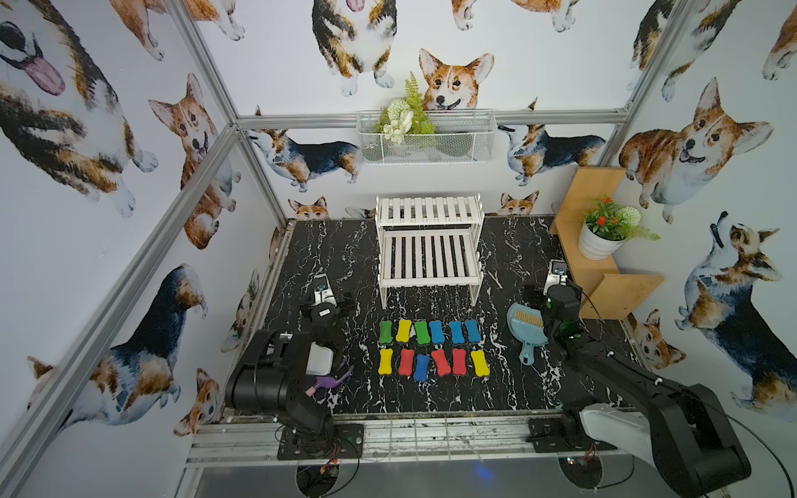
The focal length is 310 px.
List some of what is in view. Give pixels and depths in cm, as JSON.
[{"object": "green potted plant", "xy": [605, 218], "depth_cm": 91.3}, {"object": "wooden corner shelf", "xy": [602, 293], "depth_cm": 85.2}, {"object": "white plant pot", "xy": [594, 247], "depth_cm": 96.3}, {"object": "white wooden two-tier shelf", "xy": [433, 242], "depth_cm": 99.7}]
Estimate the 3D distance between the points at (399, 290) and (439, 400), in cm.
35.9
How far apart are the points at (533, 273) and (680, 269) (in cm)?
39.5
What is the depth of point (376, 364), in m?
0.872
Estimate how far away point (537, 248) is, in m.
1.149
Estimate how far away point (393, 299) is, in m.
1.011
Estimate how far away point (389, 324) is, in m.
0.934
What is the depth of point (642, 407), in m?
0.485
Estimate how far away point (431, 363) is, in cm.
87.5
